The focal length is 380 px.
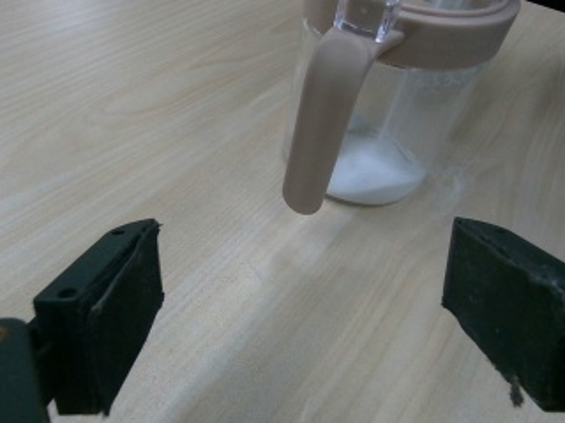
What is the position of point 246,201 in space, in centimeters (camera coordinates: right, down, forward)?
(-1.8, -0.5, 18.8)

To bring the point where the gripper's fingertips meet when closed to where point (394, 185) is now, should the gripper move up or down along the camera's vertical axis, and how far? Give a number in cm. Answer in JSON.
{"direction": "up", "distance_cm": 2.0}

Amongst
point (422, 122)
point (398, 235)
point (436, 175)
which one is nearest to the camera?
point (422, 122)

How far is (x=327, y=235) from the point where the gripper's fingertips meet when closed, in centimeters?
6.8

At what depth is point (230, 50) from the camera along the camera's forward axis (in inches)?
11.13

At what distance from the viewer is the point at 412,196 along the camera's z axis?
205 mm

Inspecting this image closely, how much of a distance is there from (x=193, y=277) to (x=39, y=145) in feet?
0.38

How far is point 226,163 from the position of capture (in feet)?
0.67

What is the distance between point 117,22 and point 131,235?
0.27m

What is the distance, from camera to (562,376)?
67 mm

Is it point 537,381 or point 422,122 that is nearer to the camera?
point 537,381

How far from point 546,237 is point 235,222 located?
15.8 cm

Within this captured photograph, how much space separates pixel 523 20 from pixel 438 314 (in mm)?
378

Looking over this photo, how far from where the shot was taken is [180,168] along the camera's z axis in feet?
0.65

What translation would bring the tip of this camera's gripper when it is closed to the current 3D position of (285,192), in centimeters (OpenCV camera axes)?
(-0.6, -1.5, 4.0)

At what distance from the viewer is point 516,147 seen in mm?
245

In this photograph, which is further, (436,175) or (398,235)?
(436,175)

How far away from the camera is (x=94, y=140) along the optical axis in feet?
0.66

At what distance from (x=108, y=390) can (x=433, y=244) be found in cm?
15.7

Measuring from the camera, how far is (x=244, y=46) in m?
0.29

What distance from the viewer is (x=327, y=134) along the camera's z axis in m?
0.13

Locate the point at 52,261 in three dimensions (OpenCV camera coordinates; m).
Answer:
(-0.094, 0.021, 0.154)

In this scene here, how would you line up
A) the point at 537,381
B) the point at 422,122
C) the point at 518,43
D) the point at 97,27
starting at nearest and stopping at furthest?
1. the point at 537,381
2. the point at 422,122
3. the point at 97,27
4. the point at 518,43

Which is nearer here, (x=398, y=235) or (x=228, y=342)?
(x=228, y=342)

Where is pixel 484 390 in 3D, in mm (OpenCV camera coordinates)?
(75, 66, 142)

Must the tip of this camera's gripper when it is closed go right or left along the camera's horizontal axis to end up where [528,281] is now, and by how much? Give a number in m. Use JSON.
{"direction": "right", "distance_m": 0.038}

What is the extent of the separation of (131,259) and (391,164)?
129 millimetres
